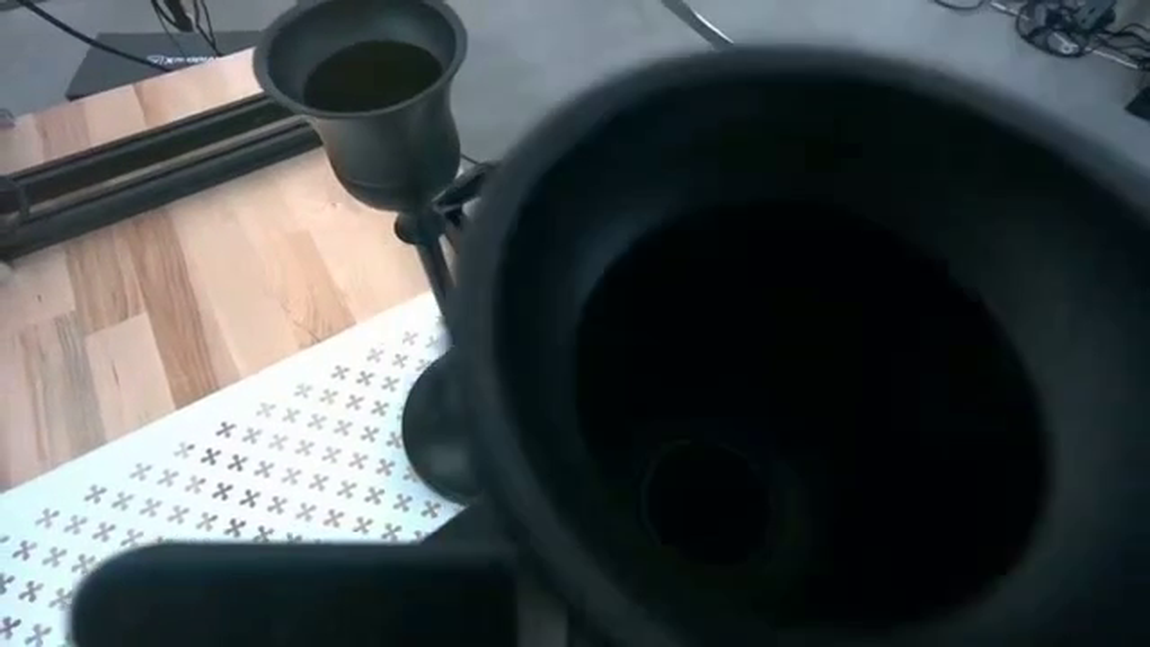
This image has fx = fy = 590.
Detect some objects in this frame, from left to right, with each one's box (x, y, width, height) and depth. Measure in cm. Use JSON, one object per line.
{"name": "white patterned placemat", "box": [0, 295, 460, 352], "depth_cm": 22.9}
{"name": "black metal rail", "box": [0, 93, 320, 168], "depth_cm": 49.1}
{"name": "black goblet", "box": [255, 0, 234, 503], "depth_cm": 9.9}

